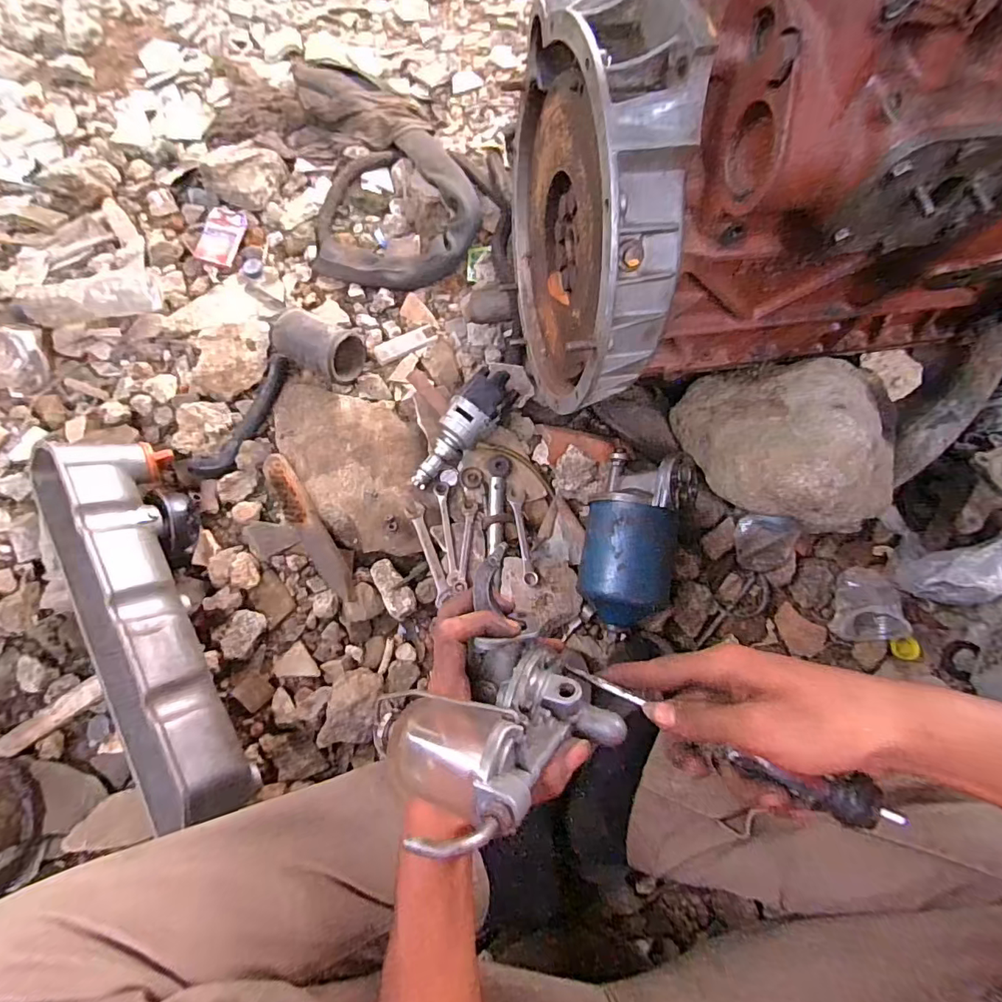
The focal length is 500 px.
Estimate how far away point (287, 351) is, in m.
0.683
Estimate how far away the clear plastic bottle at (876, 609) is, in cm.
63.7
